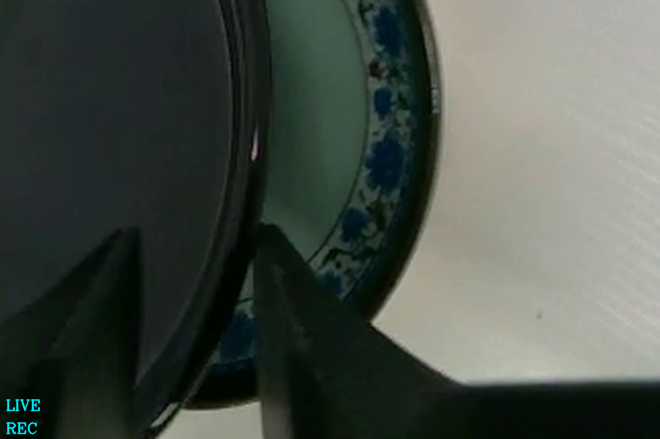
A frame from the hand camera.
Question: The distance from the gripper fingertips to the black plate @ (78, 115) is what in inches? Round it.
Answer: ~2 in.

